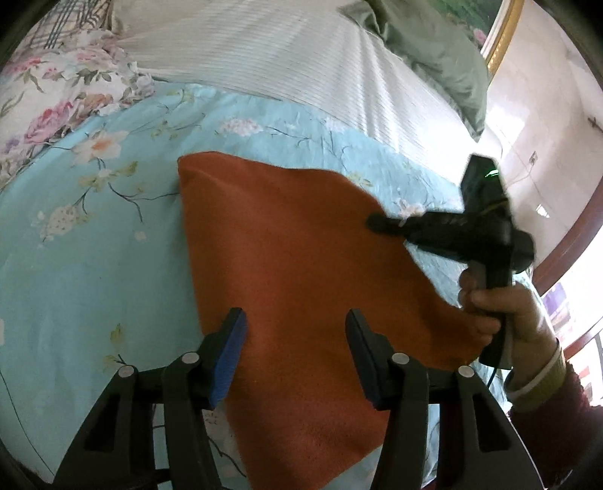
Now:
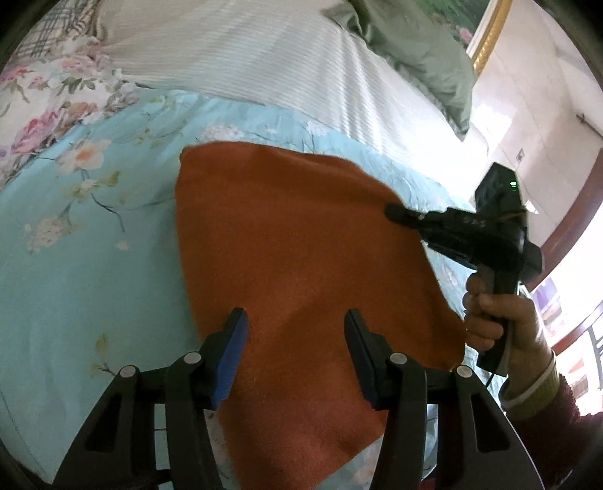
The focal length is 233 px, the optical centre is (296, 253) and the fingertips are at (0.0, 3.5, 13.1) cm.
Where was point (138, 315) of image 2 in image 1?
[156, 307]
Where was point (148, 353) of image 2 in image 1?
[165, 346]
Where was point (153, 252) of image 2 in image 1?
[172, 244]
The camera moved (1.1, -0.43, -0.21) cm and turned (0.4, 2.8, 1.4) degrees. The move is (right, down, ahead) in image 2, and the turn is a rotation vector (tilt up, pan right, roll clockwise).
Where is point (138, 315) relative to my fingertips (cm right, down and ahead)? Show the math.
Match in image 1: (156, 307)
Lens distortion: too large to triangulate
Estimated depth ≈ 14.6 cm
Right of the camera ≈ -12.3 cm
Down from the camera ≈ 4.9 cm
From the fingertips = (right, down, depth) − fingertips = (-12.3, 4.9, 14.6) − (0.0, 3.5, 13.1) = (-12.3, 1.4, 1.5) cm
Between the fingers? no
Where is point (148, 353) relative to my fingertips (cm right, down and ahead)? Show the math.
Match in image 1: (165, 346)
Lens distortion: too large to triangulate
Estimated depth ≈ 13.2 cm
Right of the camera ≈ -10.8 cm
Down from the camera ≈ 7.3 cm
From the fingertips = (right, down, depth) − fingertips = (-10.8, 7.3, 13.2) − (0.0, 3.5, 13.1) = (-10.8, 3.8, 0.1) cm
Between the fingers? no
